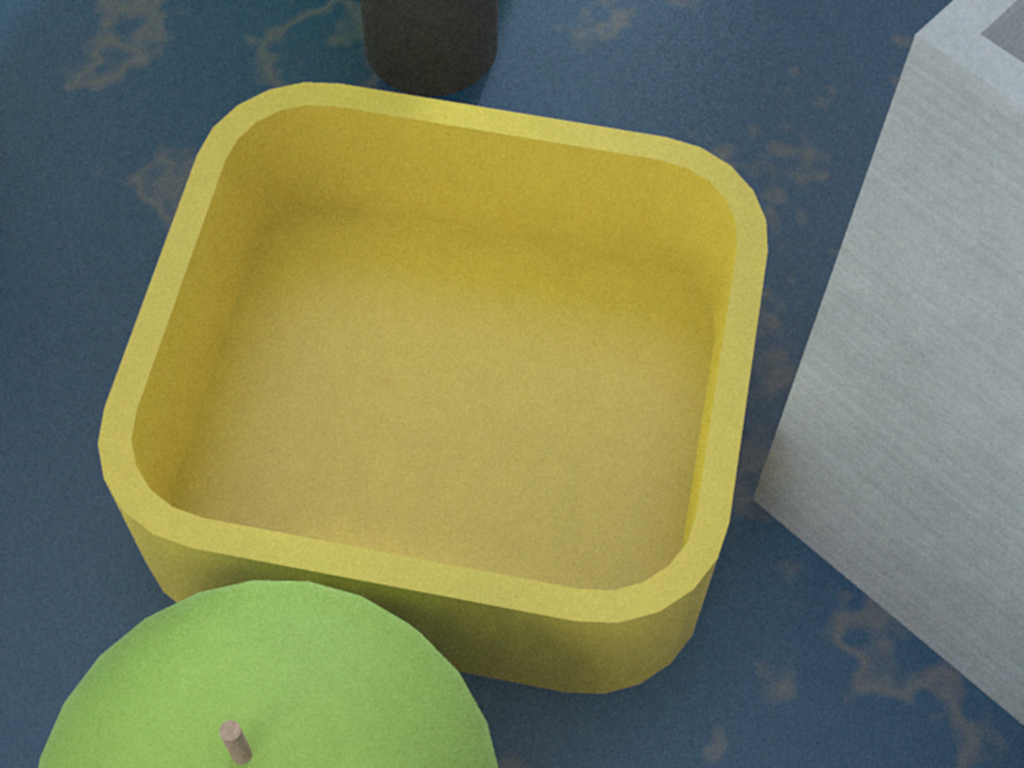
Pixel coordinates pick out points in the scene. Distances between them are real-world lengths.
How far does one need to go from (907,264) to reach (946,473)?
0.129ft

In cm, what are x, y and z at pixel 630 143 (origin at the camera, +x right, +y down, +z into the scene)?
(2.0, -4.1, 27.0)

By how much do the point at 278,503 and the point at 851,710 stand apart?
0.335 feet

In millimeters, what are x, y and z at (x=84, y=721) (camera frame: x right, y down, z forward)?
(-55, 43, 201)

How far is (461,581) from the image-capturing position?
231 millimetres

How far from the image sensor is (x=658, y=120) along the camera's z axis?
31.4 centimetres

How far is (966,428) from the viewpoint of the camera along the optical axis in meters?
0.211

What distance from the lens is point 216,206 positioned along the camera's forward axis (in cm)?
26.7

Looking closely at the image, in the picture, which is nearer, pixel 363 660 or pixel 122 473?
pixel 363 660

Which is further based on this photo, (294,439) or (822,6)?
(822,6)

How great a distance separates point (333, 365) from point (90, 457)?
0.150 ft

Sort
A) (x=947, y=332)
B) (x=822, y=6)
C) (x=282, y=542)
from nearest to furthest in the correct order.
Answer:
1. (x=947, y=332)
2. (x=282, y=542)
3. (x=822, y=6)

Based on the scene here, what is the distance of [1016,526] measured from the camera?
0.218 meters

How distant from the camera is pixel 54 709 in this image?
0.255 metres

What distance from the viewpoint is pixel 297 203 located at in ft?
0.973

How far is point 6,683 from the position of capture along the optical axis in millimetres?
257
